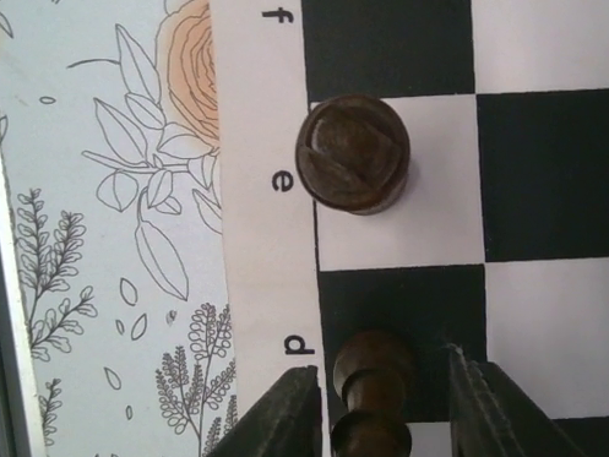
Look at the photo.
Looking at this photo, what's the depth of point 86,379? Roughly is fine. Don't use digits. fourteen centimetres
camera to point 360,401 longer than camera to point 167,321? Return a boolean. false
Need depth of point 250,137 from the camera. Roughly is fine. Don't use digits. twelve centimetres
How distant is point 395,88 from point 239,147? Roughly is fine. Don't use digits. four centimetres
Now find how far point 250,137 is from point 360,401. Roughly is fine. Don't use digits. six centimetres
depth from camera for point 239,147
Roughly is fine. Don't use digits. twelve centimetres
